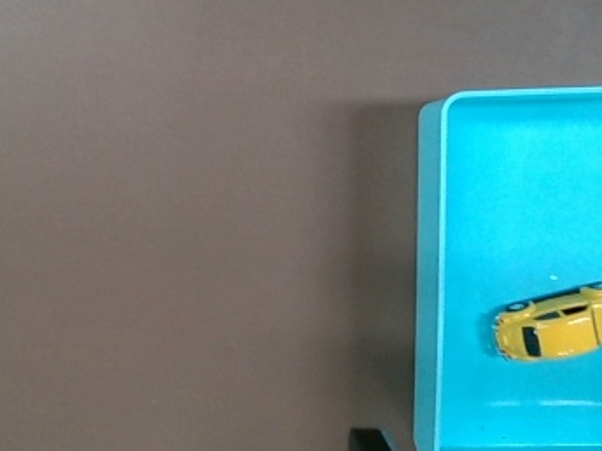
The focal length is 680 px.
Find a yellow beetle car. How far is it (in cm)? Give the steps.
Pixel: (567, 324)
Edge pixels: (555, 294), (570, 355)
Span in pixels = sqrt((570 - 555)**2 + (355 - 294)**2) = 63 px
Actual span ~ 4.9 cm
Distance from the camera = focal length * actual span / span in pixels = 680 * 4.9 / 63 = 52.9 cm
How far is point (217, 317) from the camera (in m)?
0.588
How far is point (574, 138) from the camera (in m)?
0.543
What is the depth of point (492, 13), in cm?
53.3
